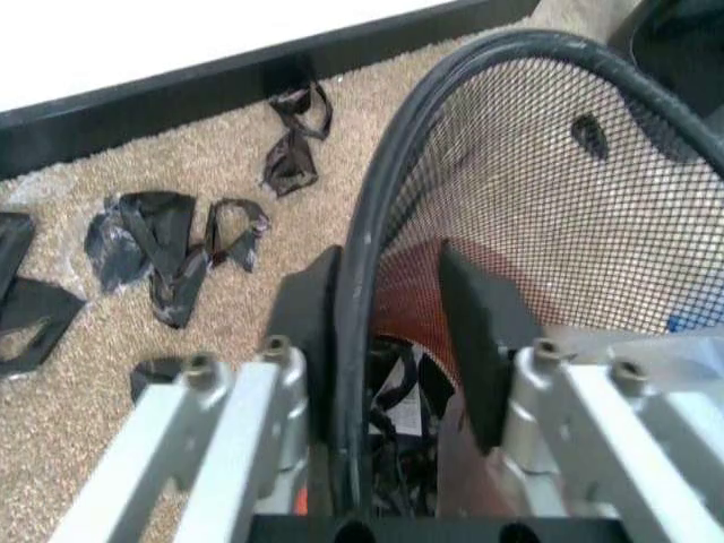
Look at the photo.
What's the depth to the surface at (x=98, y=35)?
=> Around 26.3 cm.
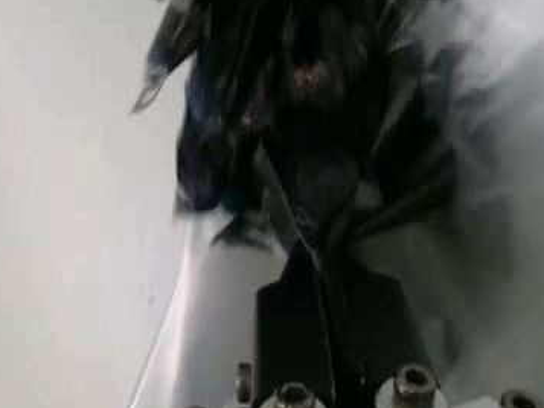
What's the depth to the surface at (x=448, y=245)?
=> Around 13.3 cm.
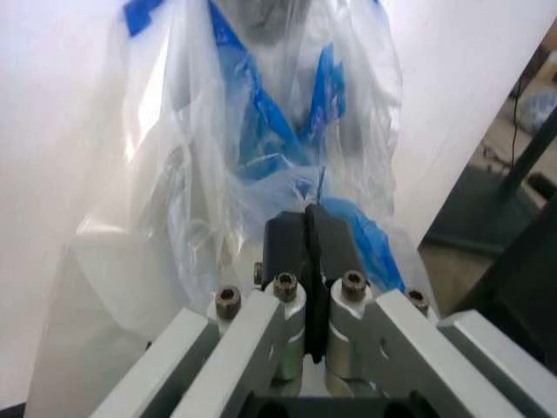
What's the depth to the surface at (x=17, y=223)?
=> Around 28.3 cm.
